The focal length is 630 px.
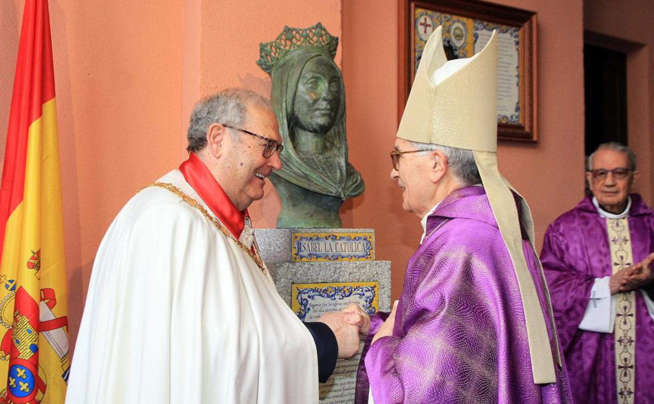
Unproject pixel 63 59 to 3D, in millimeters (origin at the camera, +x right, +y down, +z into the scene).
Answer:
(-1309, -707, 3139)

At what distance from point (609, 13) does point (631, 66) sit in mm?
611

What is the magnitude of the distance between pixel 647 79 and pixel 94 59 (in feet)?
16.1

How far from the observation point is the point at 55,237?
2746 millimetres

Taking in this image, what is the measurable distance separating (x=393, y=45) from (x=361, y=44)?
24cm

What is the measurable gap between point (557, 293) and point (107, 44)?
282 cm

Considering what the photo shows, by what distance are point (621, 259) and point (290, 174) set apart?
2149mm

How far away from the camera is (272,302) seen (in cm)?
201

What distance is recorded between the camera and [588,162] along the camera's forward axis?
16.1ft

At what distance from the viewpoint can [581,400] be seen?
3582mm

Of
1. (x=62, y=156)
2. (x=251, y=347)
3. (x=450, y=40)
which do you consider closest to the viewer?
(x=251, y=347)

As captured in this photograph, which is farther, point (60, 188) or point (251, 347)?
point (60, 188)

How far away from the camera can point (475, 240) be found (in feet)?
5.85

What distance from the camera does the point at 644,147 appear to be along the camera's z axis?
233 inches

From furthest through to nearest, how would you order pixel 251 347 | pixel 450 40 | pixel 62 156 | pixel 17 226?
pixel 450 40 → pixel 62 156 → pixel 17 226 → pixel 251 347

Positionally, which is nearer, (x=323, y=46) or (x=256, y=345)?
(x=256, y=345)

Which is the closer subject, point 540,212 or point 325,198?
point 325,198

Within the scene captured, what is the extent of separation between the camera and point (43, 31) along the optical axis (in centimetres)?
274

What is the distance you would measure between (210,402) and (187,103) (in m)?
2.02

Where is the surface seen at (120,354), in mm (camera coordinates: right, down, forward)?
(-566, 419, 1730)

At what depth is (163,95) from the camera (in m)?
3.42

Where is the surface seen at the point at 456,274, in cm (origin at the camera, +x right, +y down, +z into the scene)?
(35, 20, 173)

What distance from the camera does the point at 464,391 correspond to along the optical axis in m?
1.66
